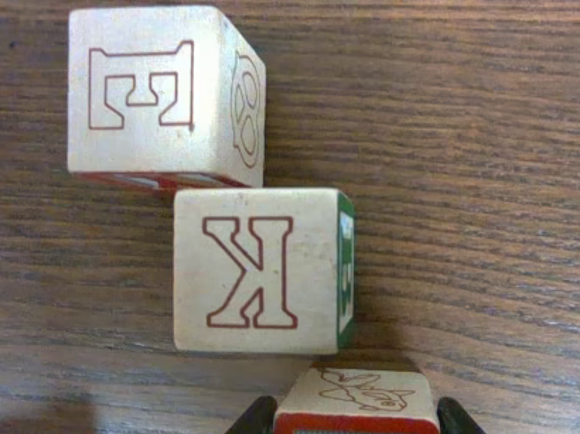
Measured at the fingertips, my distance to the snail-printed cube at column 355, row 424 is 1.7 centimetres.
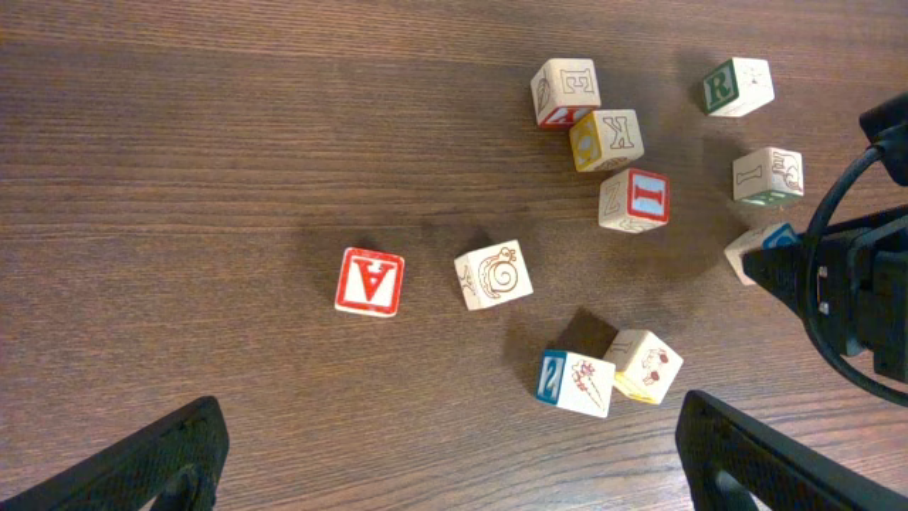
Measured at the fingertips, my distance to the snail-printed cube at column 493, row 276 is 15.2 centimetres.
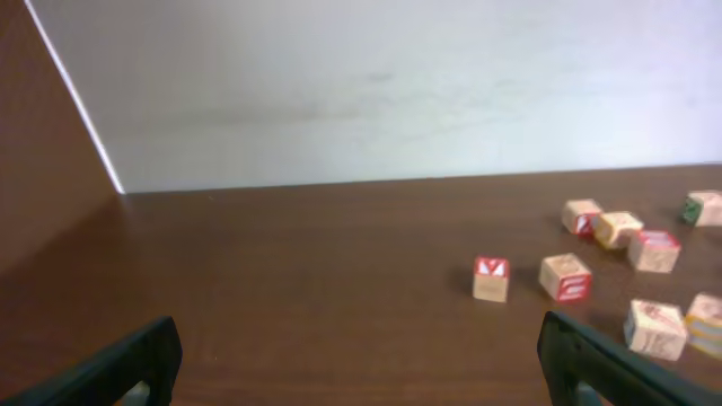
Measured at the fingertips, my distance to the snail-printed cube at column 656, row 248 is 38.9 centimetres.
